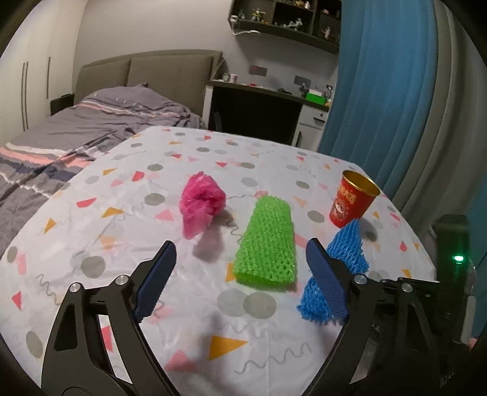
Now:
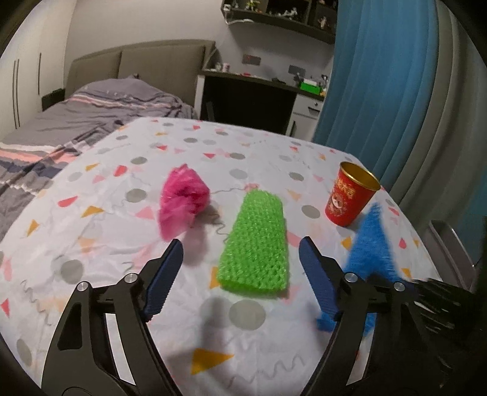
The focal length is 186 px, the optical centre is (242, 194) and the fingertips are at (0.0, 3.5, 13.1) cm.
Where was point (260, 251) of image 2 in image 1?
[272, 248]
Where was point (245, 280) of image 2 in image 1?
[259, 273]
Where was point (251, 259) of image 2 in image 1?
[264, 255]
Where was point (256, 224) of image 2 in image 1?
[268, 225]
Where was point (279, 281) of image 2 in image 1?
[288, 274]
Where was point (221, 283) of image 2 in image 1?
[236, 277]
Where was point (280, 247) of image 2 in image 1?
[289, 245]
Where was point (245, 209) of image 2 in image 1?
[257, 212]
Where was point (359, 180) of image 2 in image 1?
[360, 186]
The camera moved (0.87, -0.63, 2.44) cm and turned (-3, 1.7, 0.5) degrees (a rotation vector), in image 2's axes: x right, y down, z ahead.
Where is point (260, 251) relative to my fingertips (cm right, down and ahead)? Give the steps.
In image 1: (272, 248)
Lens distortion: small
Without the rotation = (272, 248) rotated by (3, -1.7, -0.5) degrees = (266, 237)
Disparity in y = 237 - 251 = -14 px
Pixels from centre = 237 - 194 = 43 px
Depth = (focal length * move down - pixels from centre * move ahead) / disparity = (186 * (-0.63) - 43 * 2.44) / (-14) = (-117.18 - 104.92) / (-14) = -222.1 / (-14) = 15.9 cm
Right of the camera = (x - centre x) * depth / focal length = (260 - 242) * 15.9 / 186 = 1.5 cm
Down from the camera = (y - centre y) * depth / focal length = (251 - 194) * 15.9 / 186 = 4.9 cm
Offset = (right, down, depth) - fingertips = (1.5, 4.9, 15.9) - (0.0, 3.5, 13.1) = (1.5, 1.4, 2.8) cm
Between the fingers? no
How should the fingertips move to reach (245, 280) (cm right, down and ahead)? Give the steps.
In image 1: (259, 273)
Lens distortion: small
Without the rotation = (259, 273) rotated by (3, -1.7, -0.5) degrees = (254, 261)
Disparity in y = 261 - 280 = -19 px
Pixels from centre = 261 - 194 = 67 px
Depth = (focal length * move down - pixels from centre * move ahead) / disparity = (186 * (-0.63) - 67 * 2.44) / (-19) = (-117.18 - 163.48) / (-19) = -280.66 / (-19) = 14.8 cm
Right of the camera: about 0.3 cm
Down from the camera: about 7.3 cm
Offset = (right, down, depth) - fingertips = (0.3, 7.3, 14.8) - (0.0, 3.5, 13.1) = (0.3, 3.8, 1.7) cm
Between the fingers? no
